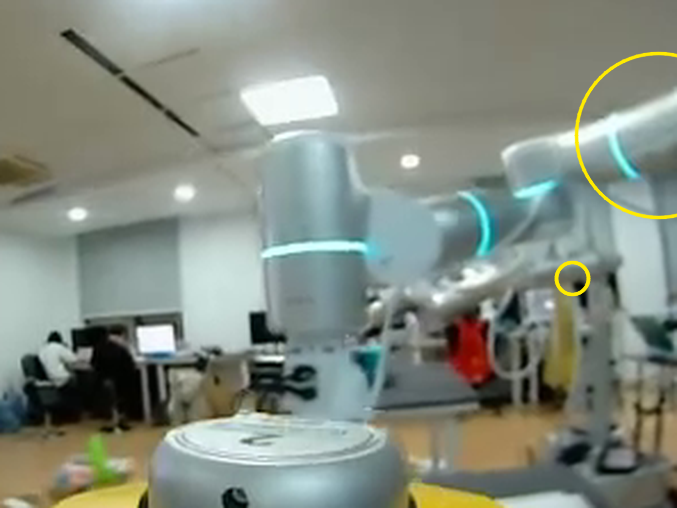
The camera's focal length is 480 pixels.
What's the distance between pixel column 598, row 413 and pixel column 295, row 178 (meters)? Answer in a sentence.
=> Taking depth into account, pixel column 598, row 413 and pixel column 295, row 178 are 2.18 metres apart.
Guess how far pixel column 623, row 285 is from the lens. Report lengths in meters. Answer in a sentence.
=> In camera coordinates, pixel column 623, row 285 has a depth of 4.65 metres.
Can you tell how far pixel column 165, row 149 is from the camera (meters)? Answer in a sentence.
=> Looking through the camera, pixel column 165, row 149 is about 3.89 metres away.
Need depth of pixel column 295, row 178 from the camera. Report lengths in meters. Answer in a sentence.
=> Pixel column 295, row 178 lies at roughly 0.43 metres from the camera.
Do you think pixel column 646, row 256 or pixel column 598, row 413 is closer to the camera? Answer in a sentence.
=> For pixel column 646, row 256 versus pixel column 598, row 413, closer to the camera is pixel column 598, row 413.
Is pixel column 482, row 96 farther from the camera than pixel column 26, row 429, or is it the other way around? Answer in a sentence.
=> In this photo, of pixel column 482, row 96 and pixel column 26, row 429, the more distant one is pixel column 26, row 429.
